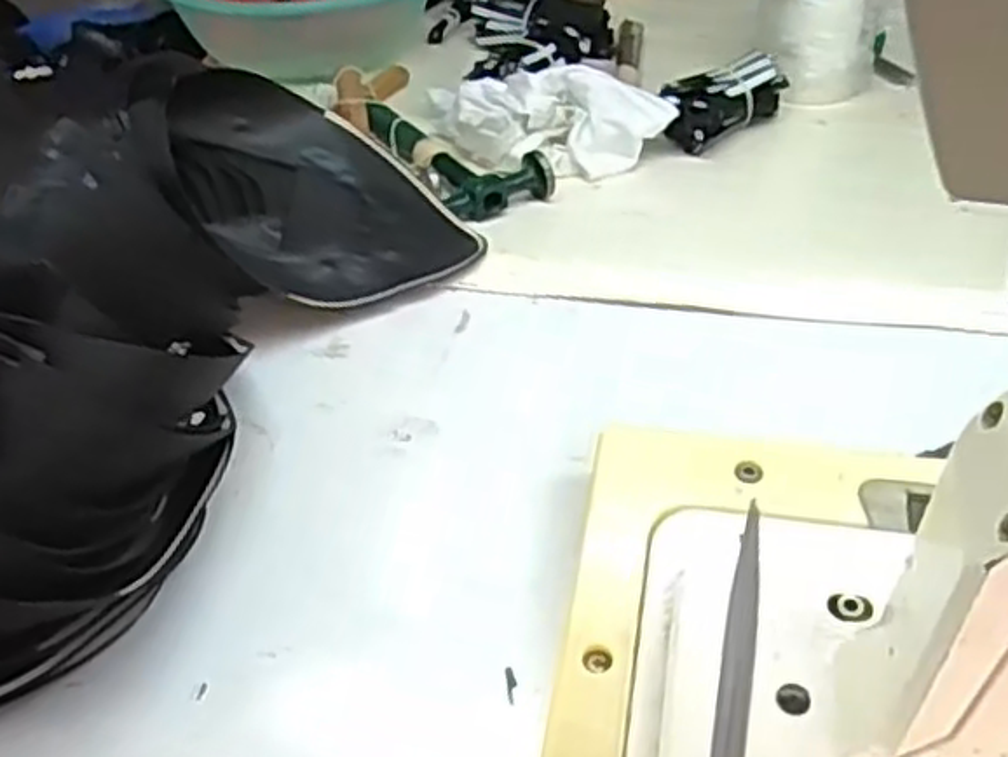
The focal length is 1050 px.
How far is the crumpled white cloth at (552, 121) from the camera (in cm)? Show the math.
Opposite edges: (428, 90), (673, 120)
Actual size ≈ 22.5 cm
Size in the image = √((673 - 428)² + (120 - 90)²) = 247 px
Depth = focal length · actual size / size in the image = 1050 · 22.5 / 247 = 95.6 cm
